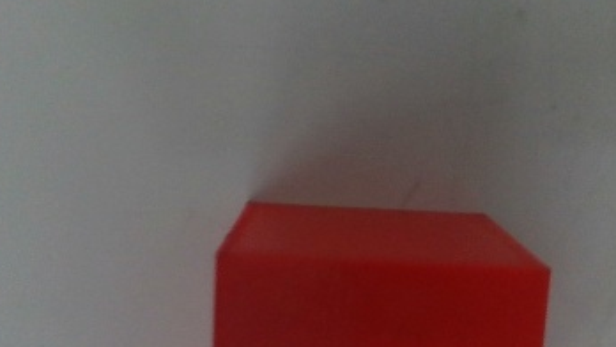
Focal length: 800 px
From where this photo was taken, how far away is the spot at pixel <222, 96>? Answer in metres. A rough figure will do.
Roughly 0.16 m.

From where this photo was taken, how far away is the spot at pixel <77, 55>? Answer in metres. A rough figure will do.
Roughly 0.16 m.

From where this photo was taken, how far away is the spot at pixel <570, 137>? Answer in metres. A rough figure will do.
Roughly 0.16 m.

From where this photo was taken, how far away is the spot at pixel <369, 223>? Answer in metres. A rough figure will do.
Roughly 0.15 m.

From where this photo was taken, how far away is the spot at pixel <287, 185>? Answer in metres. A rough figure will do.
Roughly 0.16 m.

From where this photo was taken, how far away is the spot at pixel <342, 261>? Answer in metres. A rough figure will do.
Roughly 0.12 m.

